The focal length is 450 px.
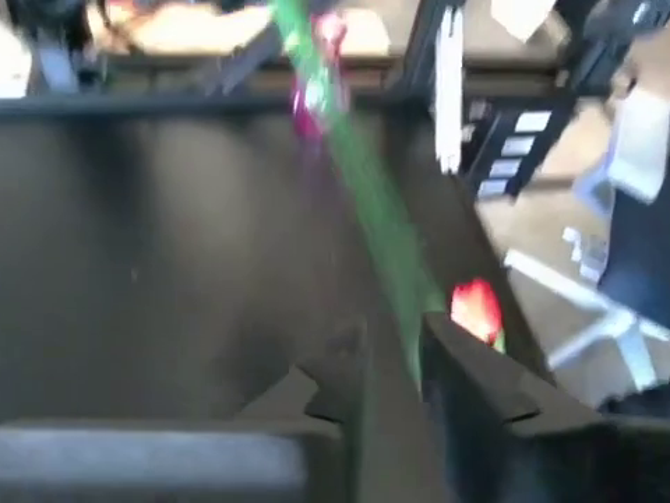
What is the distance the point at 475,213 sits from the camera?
44.9cm

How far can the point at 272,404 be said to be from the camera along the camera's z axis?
6.3cm

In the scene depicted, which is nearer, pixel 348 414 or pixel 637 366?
pixel 348 414

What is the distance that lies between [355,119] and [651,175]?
0.519m

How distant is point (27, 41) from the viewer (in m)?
0.406

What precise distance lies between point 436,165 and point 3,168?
40.4 cm

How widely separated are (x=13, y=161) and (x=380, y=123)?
0.354 metres

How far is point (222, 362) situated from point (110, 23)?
389 millimetres

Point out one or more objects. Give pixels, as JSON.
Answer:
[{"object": "green stem", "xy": [370, 210]}]

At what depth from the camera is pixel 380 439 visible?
0.318m

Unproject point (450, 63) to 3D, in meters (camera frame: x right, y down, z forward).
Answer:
(0.118, -0.192, 0.457)

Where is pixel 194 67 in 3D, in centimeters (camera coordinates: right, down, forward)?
(-14.9, -19.6, 49.1)

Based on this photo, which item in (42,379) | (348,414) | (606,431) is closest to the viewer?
(606,431)

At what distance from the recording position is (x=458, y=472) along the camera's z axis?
0.251 ft

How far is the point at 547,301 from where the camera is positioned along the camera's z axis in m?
1.253

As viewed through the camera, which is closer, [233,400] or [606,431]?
[606,431]

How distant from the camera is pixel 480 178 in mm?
649

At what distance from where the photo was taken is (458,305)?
0.371 metres
